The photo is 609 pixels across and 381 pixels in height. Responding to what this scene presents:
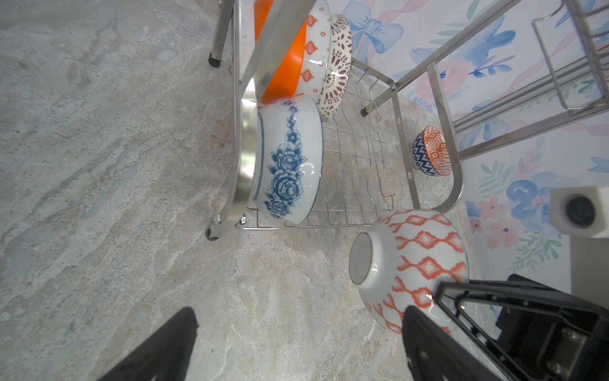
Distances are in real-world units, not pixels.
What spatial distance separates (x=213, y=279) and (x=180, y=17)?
1.086ft

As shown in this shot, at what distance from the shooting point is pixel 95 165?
0.211 meters

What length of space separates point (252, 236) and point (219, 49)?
23.7 centimetres

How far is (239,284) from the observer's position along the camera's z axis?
25.6 centimetres

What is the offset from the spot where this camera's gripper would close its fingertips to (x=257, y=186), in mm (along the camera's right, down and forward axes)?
(-35, -57, 85)

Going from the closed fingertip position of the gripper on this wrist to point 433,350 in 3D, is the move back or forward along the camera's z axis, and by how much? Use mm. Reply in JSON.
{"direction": "back", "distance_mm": 21}

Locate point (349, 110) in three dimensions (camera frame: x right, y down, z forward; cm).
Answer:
(10.5, -16.5, 44.8)

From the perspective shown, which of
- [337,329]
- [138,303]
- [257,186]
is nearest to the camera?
[257,186]

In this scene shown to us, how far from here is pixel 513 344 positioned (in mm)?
149

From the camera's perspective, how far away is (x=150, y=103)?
0.821 ft

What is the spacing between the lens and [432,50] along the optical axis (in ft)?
1.592

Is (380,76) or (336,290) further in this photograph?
(380,76)

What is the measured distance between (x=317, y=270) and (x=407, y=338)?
0.764 feet

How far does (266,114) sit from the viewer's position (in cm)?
17.5

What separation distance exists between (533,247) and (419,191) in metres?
0.357

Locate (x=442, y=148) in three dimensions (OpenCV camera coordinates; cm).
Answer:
(35.9, -11.0, 53.7)

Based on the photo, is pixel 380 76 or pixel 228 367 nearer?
pixel 228 367

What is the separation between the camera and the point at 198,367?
21.7cm

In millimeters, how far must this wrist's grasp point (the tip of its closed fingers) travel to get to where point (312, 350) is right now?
238

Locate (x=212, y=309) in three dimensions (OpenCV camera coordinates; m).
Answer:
(-0.096, 0.117, 0.235)

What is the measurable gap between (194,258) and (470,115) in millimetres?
872

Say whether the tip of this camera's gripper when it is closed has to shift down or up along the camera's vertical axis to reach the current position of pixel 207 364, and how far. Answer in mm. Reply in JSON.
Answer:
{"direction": "down", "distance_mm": 113}

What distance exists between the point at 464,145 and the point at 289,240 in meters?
0.751

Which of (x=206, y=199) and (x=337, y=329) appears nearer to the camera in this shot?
(x=206, y=199)

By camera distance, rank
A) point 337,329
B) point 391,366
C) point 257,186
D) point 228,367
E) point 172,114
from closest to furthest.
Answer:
point 257,186
point 228,367
point 172,114
point 337,329
point 391,366

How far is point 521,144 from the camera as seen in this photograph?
60.9 cm

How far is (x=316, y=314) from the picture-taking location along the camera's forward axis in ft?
0.984
